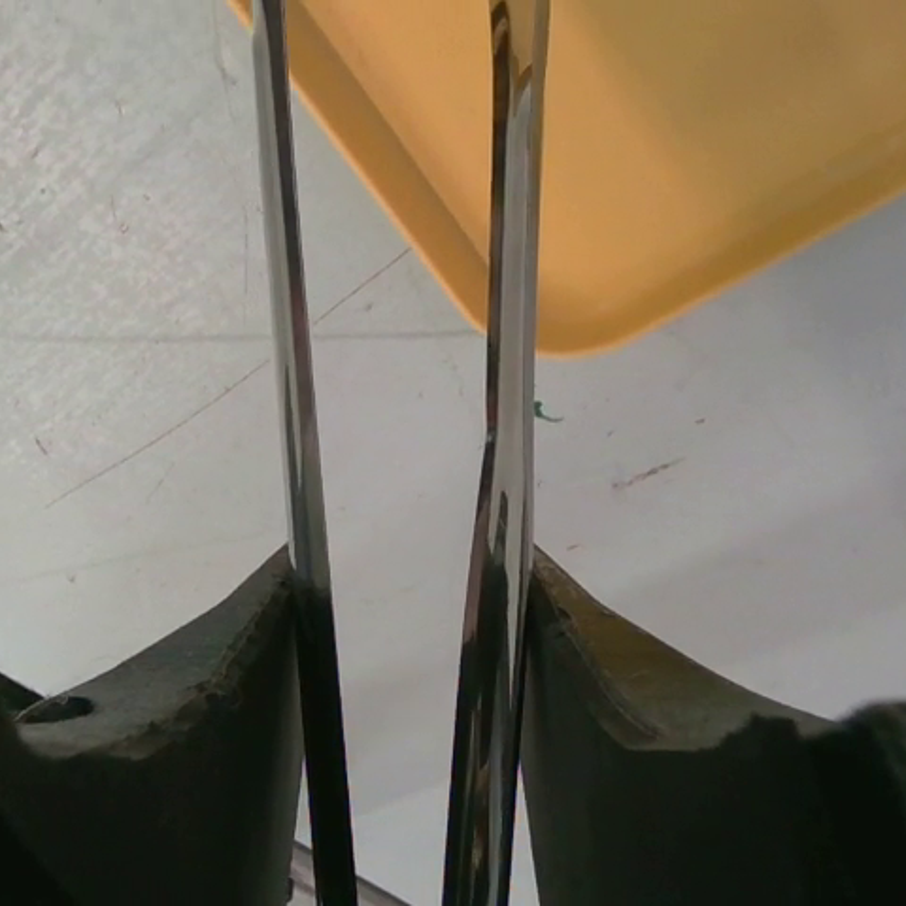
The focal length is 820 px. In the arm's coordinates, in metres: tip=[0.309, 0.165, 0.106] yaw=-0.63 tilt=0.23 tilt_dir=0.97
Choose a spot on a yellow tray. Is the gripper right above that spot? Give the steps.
Yellow tray: at (752, 114)
Where the gripper would land: (411, 297)
Offset right in the image ≈ 0.084 m
Offset up in the image ≈ 0.050 m
Image right, in the arm's axes = (cos(yaw), sin(yaw)) = (cos(-0.63), sin(-0.63)) = (0.808, -0.589)
Image up, in the arm's axes = (-sin(yaw), cos(yaw)) = (0.589, 0.808)
Move = offset right · image right + offset up · image up = 0.084 · (0.808, -0.589) + 0.050 · (0.589, 0.808) = (0.097, -0.009) m
New position = tip + move = (0.309, 0.165) + (0.097, -0.009) = (0.406, 0.156) m
Distance to move = √(0.097² + (-0.009)²) = 0.097 m
Lined up (within 0.02 m)? 0.097 ≥ 0.02, so no
